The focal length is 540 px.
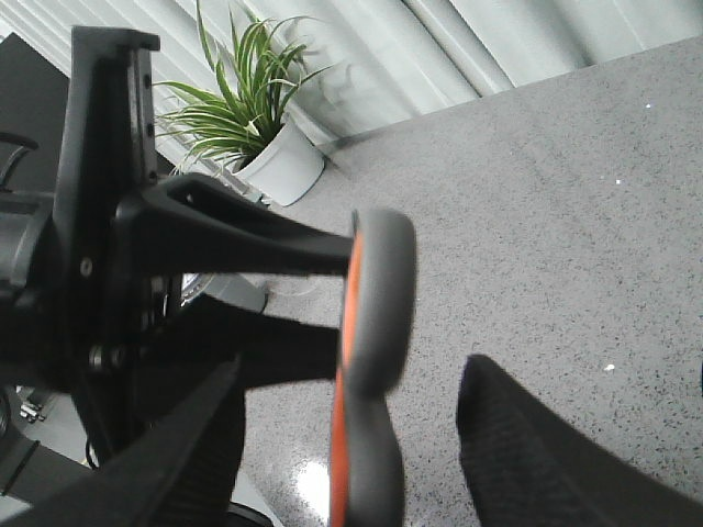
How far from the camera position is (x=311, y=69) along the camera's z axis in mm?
1102

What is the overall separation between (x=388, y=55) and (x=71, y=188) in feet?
2.715

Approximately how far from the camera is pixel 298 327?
200 millimetres

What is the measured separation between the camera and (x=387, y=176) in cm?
91.8

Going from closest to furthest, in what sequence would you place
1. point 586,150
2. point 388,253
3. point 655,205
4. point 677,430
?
point 388,253 → point 677,430 → point 655,205 → point 586,150

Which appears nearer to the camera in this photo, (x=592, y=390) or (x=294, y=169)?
(x=592, y=390)

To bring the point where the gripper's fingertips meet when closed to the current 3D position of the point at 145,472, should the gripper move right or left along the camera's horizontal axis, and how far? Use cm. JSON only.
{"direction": "left", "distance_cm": 2.9}

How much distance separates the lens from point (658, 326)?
0.385 meters

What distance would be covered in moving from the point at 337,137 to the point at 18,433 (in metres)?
0.969

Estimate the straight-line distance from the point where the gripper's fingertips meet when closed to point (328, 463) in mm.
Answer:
461

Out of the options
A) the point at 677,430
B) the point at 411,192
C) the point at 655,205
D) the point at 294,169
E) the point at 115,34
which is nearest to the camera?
the point at 115,34

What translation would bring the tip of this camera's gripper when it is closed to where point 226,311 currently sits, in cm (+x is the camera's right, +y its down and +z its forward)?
(-4.8, -1.0, 7.9)

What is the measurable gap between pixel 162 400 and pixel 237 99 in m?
1.071

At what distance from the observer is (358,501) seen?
95mm

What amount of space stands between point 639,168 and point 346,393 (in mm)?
487

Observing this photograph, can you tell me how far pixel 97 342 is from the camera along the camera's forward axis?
181mm

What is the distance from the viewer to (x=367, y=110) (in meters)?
1.099

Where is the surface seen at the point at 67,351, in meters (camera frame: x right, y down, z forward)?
(-0.092, 0.032, 0.174)

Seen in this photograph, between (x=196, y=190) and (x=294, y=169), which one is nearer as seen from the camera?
(x=196, y=190)

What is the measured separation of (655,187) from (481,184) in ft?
0.758

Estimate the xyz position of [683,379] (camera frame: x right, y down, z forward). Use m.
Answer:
(0.210, 0.082, 0.348)

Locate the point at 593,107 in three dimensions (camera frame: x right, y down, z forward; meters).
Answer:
(0.271, -0.165, 0.618)

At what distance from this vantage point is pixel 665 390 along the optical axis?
13.87 inches

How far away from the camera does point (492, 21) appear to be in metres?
0.704

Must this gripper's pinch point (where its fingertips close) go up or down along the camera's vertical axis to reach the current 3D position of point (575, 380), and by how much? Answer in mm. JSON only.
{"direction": "down", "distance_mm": 64}

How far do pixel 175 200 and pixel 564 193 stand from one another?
0.465 meters

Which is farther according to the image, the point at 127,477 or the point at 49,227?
the point at 49,227
